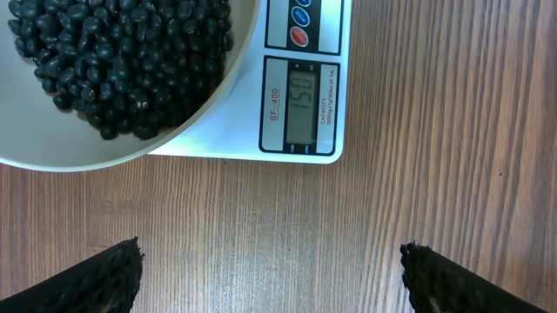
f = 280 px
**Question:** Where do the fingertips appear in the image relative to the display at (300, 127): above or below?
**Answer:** below

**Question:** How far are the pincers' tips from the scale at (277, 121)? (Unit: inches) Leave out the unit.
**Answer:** 4.7

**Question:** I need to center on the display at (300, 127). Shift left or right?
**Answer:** right

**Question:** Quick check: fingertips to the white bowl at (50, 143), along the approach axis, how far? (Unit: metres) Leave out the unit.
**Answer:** 0.062

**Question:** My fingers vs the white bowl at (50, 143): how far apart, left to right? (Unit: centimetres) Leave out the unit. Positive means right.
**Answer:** -11.7

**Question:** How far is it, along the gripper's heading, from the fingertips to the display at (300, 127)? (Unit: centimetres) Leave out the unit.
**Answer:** 12.0

